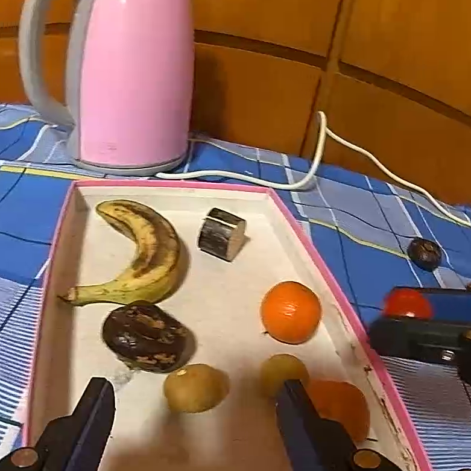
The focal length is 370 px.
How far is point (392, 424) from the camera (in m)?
0.175
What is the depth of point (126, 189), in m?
0.320
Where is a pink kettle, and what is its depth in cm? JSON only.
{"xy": [131, 34], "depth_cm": 28.8}
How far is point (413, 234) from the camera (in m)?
0.404
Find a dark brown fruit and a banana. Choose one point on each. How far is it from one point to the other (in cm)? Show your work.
Dark brown fruit: at (144, 336), depth ≈ 18.4 cm
Banana: at (151, 277), depth ≈ 23.5 cm
Difference across the image ≈ 3.1 cm
Depth difference = 23.5 - 18.4 = 5.1 cm
Distance = sqrt(difference across the image^2 + depth difference^2) = sqrt(3.1^2 + 5.1^2) = 6.0 cm
